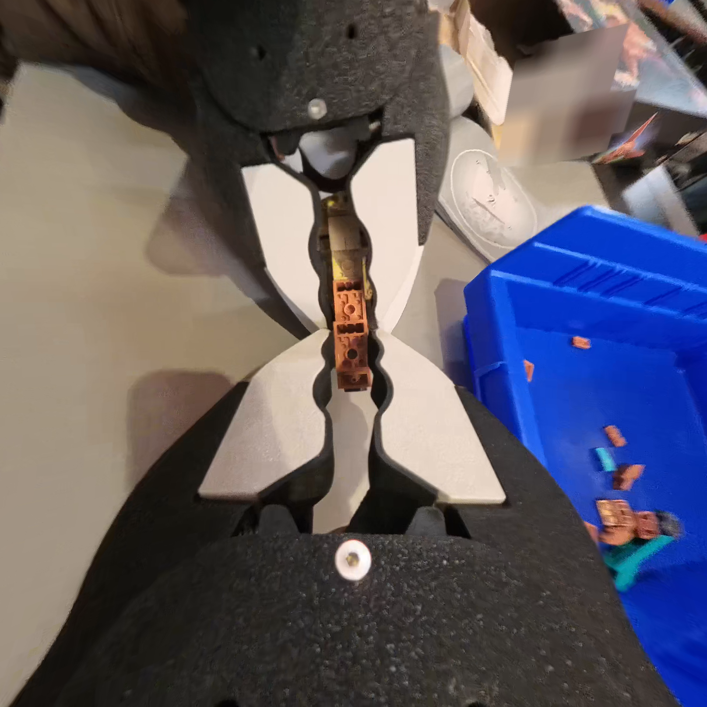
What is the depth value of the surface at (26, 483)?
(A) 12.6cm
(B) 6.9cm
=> A
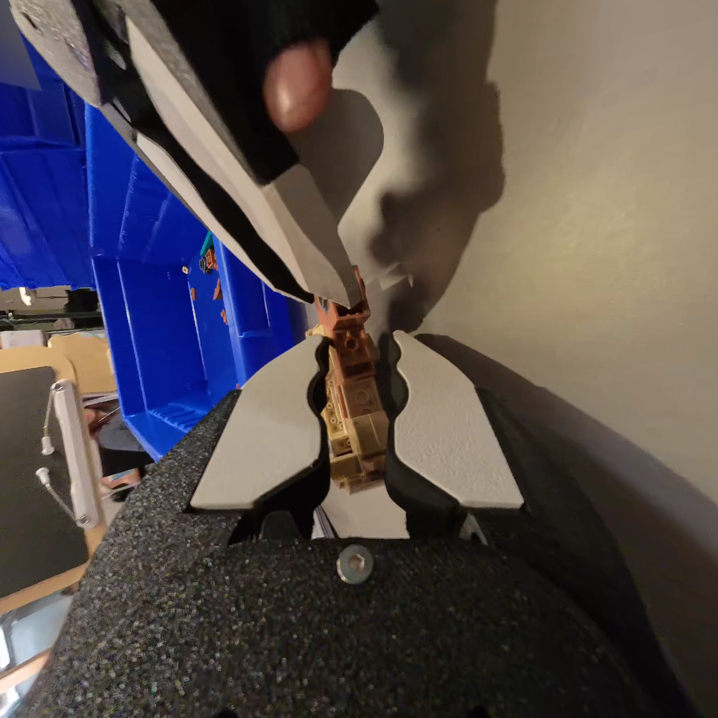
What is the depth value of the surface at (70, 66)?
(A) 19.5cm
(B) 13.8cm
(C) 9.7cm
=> C
